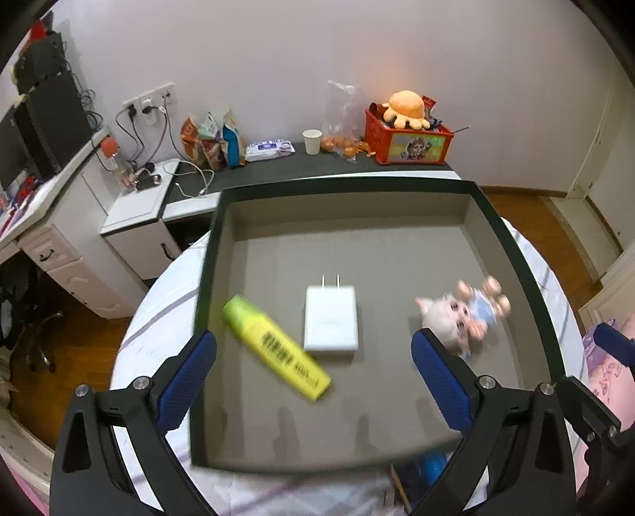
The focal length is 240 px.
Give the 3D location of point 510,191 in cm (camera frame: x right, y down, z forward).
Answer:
(159.0, -56.3, 142.1)

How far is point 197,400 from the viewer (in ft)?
0.402

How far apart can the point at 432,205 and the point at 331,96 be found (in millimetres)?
781

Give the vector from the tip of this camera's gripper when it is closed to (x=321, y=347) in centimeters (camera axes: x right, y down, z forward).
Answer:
(0.7, 2.7, 3.8)

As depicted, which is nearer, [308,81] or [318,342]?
[318,342]

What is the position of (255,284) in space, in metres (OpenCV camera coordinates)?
(-0.053, 0.022, 0.225)

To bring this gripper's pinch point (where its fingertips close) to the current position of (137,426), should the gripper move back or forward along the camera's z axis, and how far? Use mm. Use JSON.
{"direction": "back", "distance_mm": 87}

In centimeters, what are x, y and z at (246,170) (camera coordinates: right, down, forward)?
(-25.2, -34.9, 87.2)

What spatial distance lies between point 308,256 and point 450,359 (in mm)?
179

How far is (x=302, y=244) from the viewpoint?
0.827 ft

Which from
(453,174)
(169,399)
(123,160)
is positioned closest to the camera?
(169,399)

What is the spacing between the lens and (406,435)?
0.144 m

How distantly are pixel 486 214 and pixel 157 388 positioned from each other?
1.004 ft

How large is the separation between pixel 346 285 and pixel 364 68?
960 mm

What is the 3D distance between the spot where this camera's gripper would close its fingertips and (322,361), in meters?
0.069

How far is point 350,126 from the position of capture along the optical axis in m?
0.881

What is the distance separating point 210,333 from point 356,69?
1.040 m

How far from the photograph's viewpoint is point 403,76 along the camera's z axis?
2.507 ft

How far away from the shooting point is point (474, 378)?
6.6 cm

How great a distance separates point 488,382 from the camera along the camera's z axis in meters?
0.062

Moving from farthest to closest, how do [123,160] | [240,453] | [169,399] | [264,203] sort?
1. [123,160]
2. [264,203]
3. [240,453]
4. [169,399]

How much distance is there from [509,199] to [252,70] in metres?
1.940

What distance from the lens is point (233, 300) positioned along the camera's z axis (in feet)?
0.644

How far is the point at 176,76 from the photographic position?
62.9 cm

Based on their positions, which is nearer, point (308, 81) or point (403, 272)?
point (403, 272)

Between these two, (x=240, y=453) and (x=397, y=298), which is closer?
(x=240, y=453)

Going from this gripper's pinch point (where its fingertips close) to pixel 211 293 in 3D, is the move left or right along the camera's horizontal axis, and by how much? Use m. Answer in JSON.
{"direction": "left", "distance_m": 0.078}
